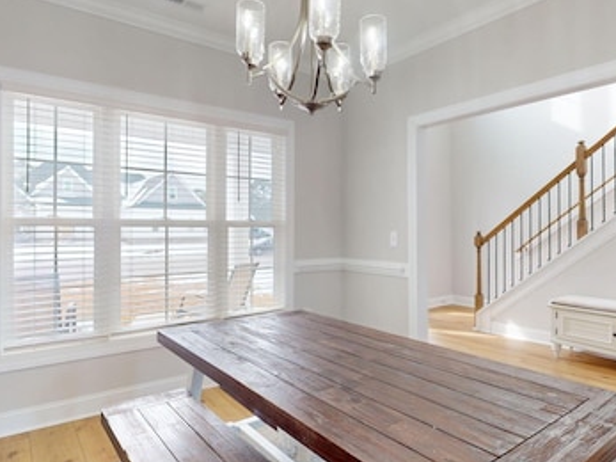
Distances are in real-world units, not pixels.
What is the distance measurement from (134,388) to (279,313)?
1.25m

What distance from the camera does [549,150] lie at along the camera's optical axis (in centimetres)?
577

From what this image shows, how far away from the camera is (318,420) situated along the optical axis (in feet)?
3.79

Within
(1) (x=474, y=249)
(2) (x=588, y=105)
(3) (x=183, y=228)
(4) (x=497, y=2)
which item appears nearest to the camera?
(4) (x=497, y=2)

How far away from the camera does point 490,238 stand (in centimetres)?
603

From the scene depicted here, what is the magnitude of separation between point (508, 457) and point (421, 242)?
2.46m

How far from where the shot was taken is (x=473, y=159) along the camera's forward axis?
263 inches

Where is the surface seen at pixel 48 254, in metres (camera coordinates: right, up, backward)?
(-1.58, -0.15, -2.72)

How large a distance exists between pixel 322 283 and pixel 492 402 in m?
2.63

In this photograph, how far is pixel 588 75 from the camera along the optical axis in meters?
2.34

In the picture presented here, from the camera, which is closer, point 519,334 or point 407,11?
point 407,11

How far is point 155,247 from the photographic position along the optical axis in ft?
10.2

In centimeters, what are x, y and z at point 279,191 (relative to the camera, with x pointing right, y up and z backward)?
(-23, 33, -365)

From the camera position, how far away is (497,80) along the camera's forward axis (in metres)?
2.78

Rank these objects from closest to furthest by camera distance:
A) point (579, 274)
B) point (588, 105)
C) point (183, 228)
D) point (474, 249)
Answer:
point (183, 228) → point (579, 274) → point (588, 105) → point (474, 249)

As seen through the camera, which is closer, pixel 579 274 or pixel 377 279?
pixel 377 279

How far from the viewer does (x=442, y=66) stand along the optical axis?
3122 millimetres

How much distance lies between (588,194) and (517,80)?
3042 millimetres

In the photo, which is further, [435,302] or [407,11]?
[435,302]

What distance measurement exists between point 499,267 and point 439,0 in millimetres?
4173

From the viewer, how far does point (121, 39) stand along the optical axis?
2913 mm

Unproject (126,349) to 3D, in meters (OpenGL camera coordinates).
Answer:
(-1.20, -0.78, -2.96)

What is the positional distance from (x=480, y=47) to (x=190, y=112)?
6.71 feet
